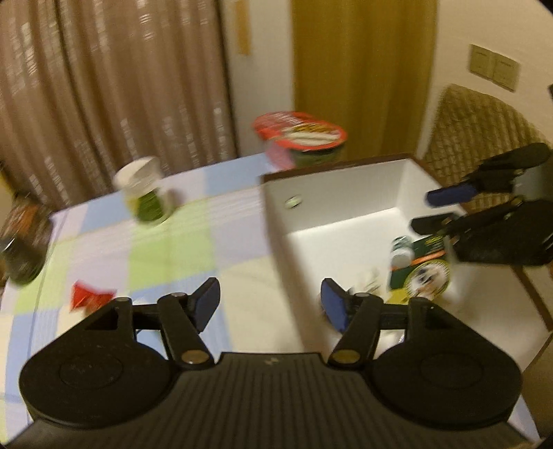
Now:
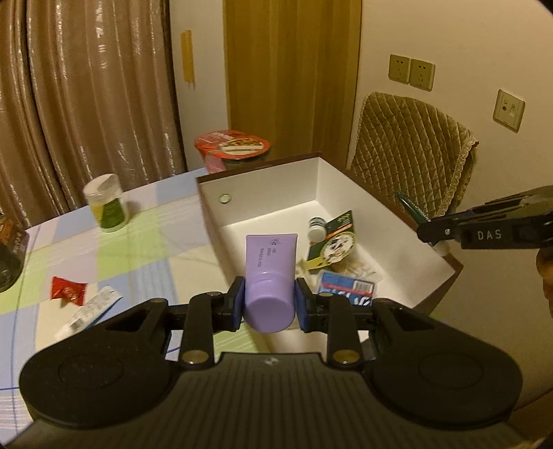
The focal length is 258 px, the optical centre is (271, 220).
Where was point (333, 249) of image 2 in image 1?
[421, 281]
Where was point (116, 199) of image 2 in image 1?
[154, 191]
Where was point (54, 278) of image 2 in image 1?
[78, 282]
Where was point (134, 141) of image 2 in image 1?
[182, 116]
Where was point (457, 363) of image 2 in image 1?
on the gripper
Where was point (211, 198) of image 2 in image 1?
[277, 201]
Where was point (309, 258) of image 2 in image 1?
[391, 287]
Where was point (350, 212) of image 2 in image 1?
[442, 235]
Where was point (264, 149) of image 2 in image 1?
[339, 139]
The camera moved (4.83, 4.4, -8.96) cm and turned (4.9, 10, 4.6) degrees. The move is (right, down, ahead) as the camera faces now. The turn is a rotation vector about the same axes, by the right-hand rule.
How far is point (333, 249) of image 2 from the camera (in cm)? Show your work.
Same point in image 1: (421, 281)
Lens distortion: too large to triangulate
Depth: about 39.3 cm
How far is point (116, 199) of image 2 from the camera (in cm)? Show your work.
Same point in image 1: (154, 191)
Lens distortion: too large to triangulate
Depth: about 45.5 cm
